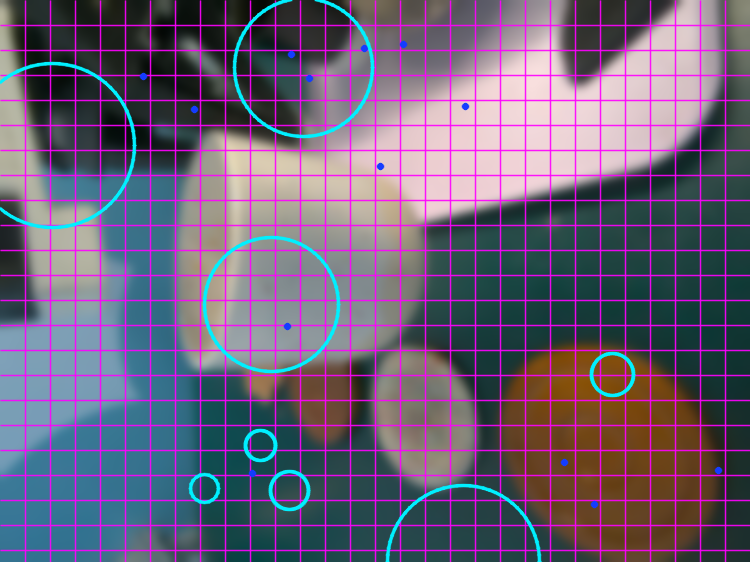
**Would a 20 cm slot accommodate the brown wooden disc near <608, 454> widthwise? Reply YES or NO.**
YES

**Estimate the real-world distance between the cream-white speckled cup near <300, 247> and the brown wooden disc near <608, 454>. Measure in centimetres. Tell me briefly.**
Approximately 19.8 cm.

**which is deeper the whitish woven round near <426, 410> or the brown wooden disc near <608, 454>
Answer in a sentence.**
The whitish woven round, it's more distant.

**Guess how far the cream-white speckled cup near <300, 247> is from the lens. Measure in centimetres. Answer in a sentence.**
That's 14.8 cm.

